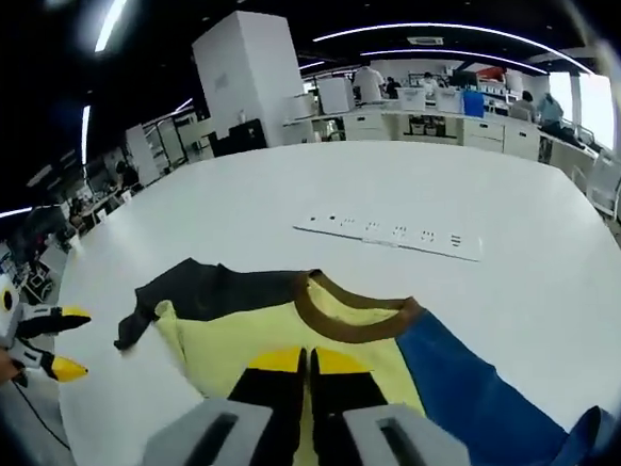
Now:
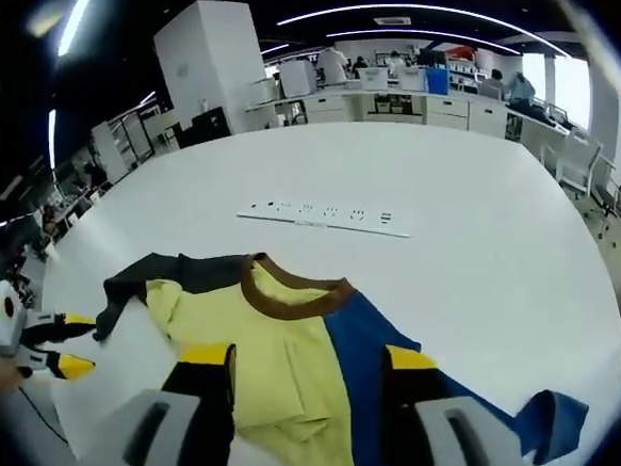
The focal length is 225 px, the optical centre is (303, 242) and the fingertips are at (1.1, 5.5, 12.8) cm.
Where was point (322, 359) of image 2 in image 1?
[396, 385]
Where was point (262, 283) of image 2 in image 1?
[321, 302]
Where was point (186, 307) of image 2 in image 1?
[227, 325]
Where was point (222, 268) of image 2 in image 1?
[270, 284]
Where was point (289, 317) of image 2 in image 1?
[355, 339]
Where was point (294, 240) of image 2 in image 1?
[357, 258]
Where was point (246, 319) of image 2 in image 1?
[303, 340]
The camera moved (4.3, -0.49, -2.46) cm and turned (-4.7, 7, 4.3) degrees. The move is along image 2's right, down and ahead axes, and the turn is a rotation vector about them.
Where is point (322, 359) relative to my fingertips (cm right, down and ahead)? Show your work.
In image 1: (396, 385)
Lens distortion: too large to triangulate
Estimated depth ≈ 18.0 cm
Right of the camera ≈ 1.6 cm
Down from the camera ≈ 10.4 cm
From the fingertips = (right, down, depth) - fingertips = (1.6, 10.4, 18.0) - (1.1, 5.5, 12.8) = (0.5, 4.9, 5.2) cm
Is that point where the fingertips would close? no
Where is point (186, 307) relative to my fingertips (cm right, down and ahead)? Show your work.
In image 1: (227, 325)
Lens distortion: too large to triangulate
Estimated depth ≈ 23.9 cm
Right of the camera ≈ -14.2 cm
Down from the camera ≈ 7.9 cm
From the fingertips = (right, down, depth) - fingertips = (-14.2, 7.9, 23.9) - (1.1, 5.5, 12.8) = (-15.3, 2.4, 11.1) cm
Is that point where the fingertips would close? no
